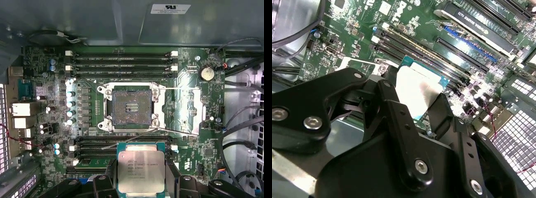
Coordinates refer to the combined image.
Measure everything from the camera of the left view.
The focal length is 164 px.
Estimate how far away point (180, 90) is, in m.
0.250
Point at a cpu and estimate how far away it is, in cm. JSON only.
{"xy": [141, 168], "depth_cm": 14.8}
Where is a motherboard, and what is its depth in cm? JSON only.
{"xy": [215, 136], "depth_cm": 25.7}
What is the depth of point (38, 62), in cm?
24.2
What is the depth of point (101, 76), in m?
0.242
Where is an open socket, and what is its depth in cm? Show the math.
Pixel: (132, 108)
Edge pixels: (103, 107), (162, 107)
Size in pixels = 162 − 103 = 59 px
True size ≈ 8.6 cm
Depth = focal length × true size ÷ size in pixels = 164 × 8.6 ÷ 59 = 23.9 cm
